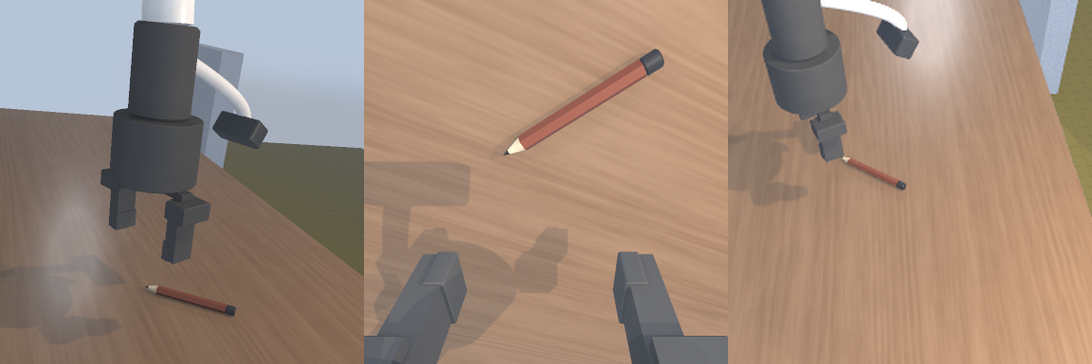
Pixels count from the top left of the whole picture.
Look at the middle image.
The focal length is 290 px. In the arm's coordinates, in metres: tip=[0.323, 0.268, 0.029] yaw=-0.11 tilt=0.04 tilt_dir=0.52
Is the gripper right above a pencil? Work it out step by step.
Pencil: at (588, 100)
Where the gripper would land: (542, 189)
Gap right in the picture ≈ 0.028 m
Gap up in the picture ≈ 0.058 m
Picture right, in the arm's axes = (cos(yaw), sin(yaw)) = (cos(-0.11), sin(-0.11)) = (0.994, -0.110)
Picture up, in the arm's axes = (-sin(yaw), cos(yaw)) = (0.110, 0.994)
Move = gap right × picture right + gap up × picture up = 0.028 × (0.994, -0.110) + 0.058 × (0.110, 0.994) = (0.034, 0.055) m
New position = tip + move = (0.323, 0.268) + (0.034, 0.055) = (0.357, 0.323) m
Length of the move = √(0.034² + 0.055²) = 0.065 m
Lined up (within 0.02 m)? 0.065 ≥ 0.02, so no
